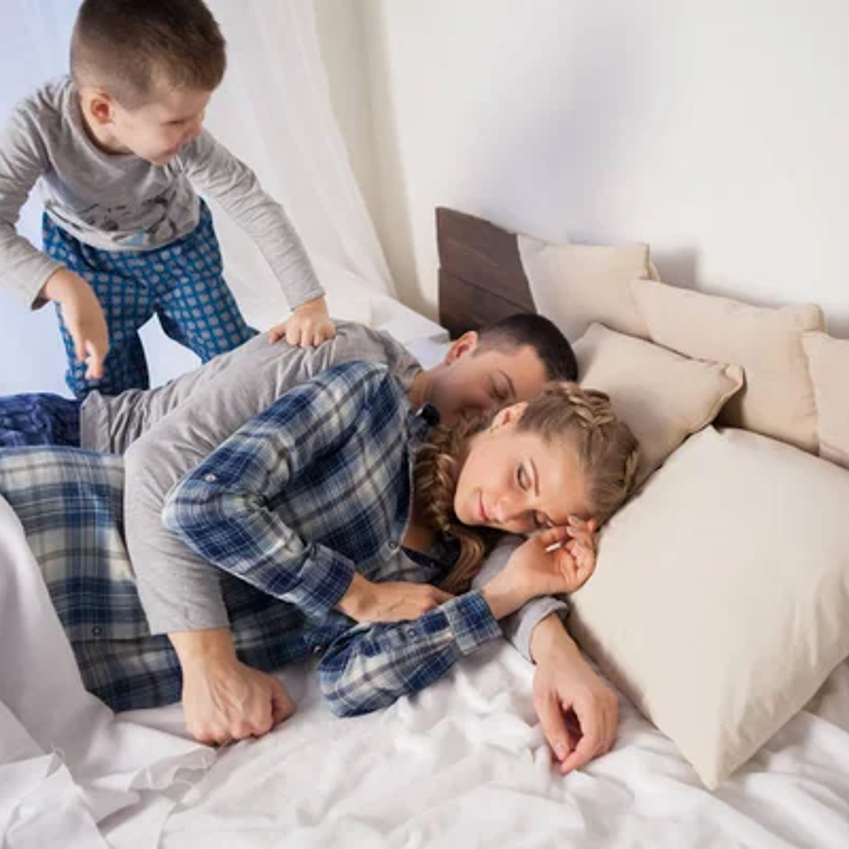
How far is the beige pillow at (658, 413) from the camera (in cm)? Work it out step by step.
Endpoints: (591, 324), (688, 437)
True size ≈ 24.9 cm
Size in pixels = √((688 − 591)² + (437 − 324)²) = 149 px
Focal length ≈ 830 px
Distance from the camera = focal length × true size / size in pixels = 830 × 24.9 / 149 = 138.7 cm
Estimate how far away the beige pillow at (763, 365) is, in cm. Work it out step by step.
Endpoints: (643, 321), (824, 321)
True size ≈ 29.2 cm
Size in pixels = 824 − 643 = 181 px
Distance from the camera = focal length × true size / size in pixels = 830 × 29.2 / 181 = 133.9 cm
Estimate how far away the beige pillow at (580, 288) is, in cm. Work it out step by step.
Endpoints: (525, 276), (658, 276)
True size ≈ 27.1 cm
Size in pixels = 658 − 525 = 133 px
Distance from the camera = focal length × true size / size in pixels = 830 × 27.1 / 133 = 169.1 cm
